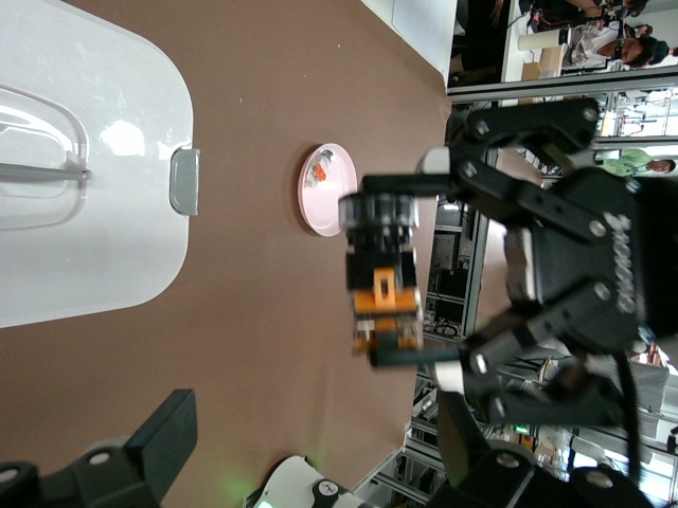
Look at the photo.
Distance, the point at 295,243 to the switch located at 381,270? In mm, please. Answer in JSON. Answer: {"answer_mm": 601}
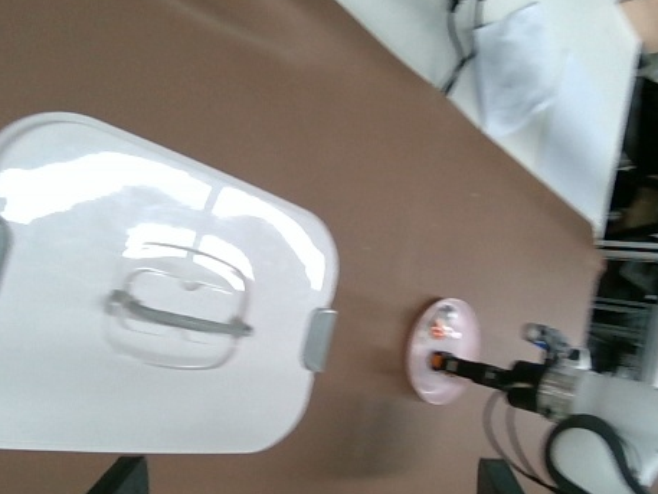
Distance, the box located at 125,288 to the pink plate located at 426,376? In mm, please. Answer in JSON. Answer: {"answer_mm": 620}
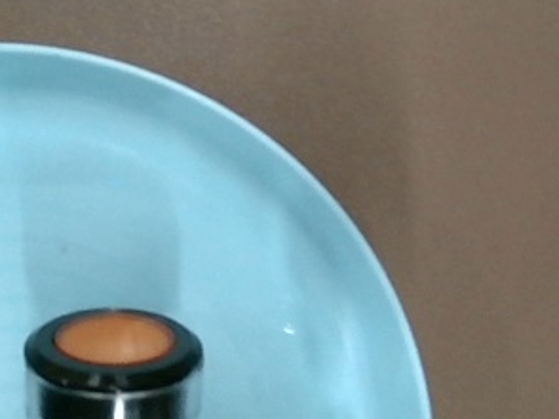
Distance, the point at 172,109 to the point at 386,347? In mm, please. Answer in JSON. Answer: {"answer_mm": 71}
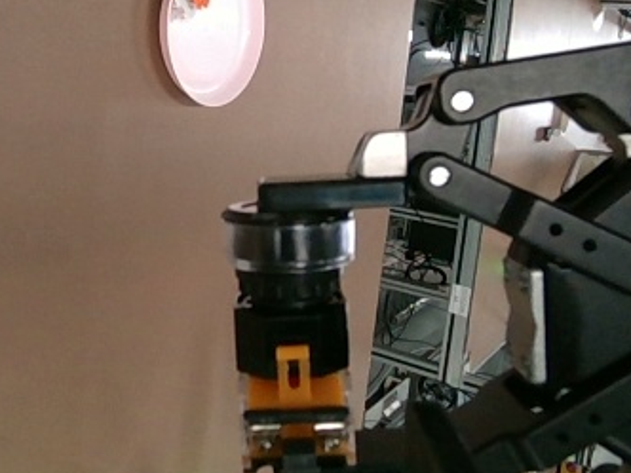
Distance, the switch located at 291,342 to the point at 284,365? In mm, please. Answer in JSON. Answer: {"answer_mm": 6}
